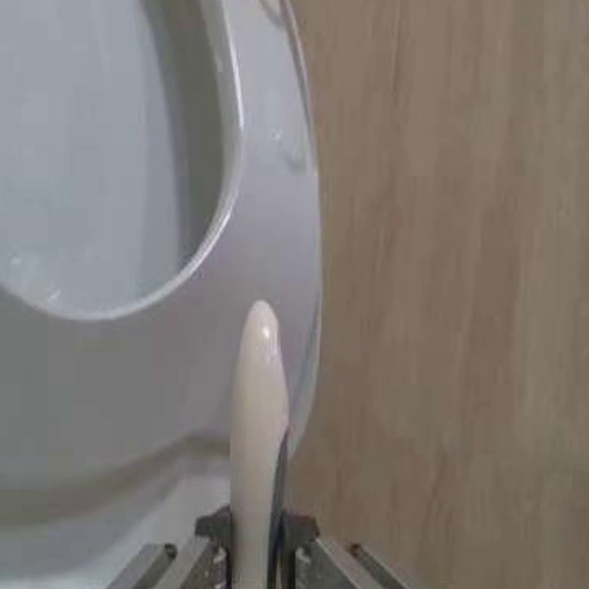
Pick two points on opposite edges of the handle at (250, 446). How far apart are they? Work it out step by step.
True size ≈ 2.1 cm
Opposite edges: (230, 446), (287, 446)
Apparent size = 287 - 230 = 57 px
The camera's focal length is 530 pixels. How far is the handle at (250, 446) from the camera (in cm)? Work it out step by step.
Depth = focal length · true size / apparent size = 530 · 2.1 / 57 = 19.5 cm
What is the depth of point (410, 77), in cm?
71.1
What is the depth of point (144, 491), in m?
0.31
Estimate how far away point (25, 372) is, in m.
0.24
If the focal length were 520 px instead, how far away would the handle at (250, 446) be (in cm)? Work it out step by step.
Depth = focal length · true size / apparent size = 520 · 2.1 / 57 = 19.2 cm
